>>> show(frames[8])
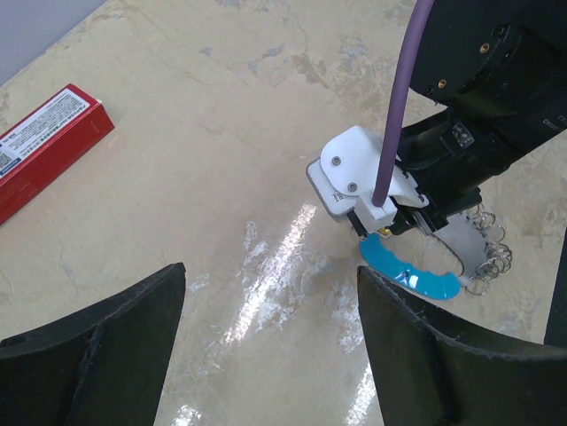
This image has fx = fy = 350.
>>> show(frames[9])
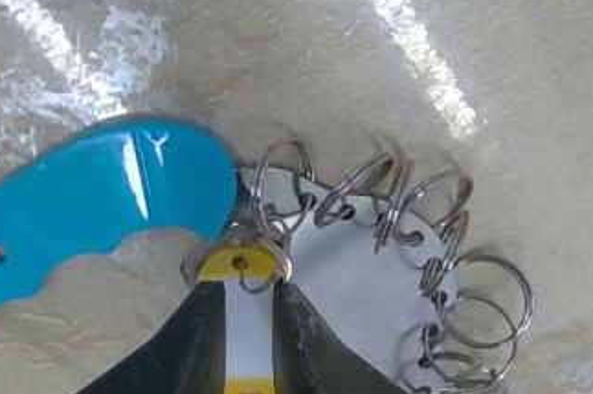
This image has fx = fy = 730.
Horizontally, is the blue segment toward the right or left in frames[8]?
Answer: right
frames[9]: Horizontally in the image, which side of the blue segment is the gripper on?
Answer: right
